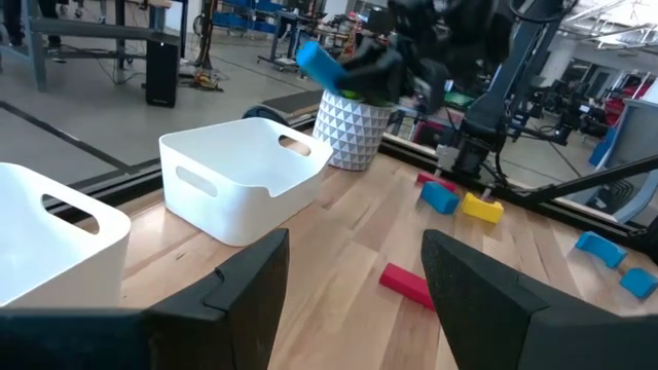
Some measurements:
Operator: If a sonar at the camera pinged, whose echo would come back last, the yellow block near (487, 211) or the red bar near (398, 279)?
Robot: the yellow block
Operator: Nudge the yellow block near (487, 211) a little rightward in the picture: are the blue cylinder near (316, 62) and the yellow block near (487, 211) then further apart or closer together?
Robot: further apart
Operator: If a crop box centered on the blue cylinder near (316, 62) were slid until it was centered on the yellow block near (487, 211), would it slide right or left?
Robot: right
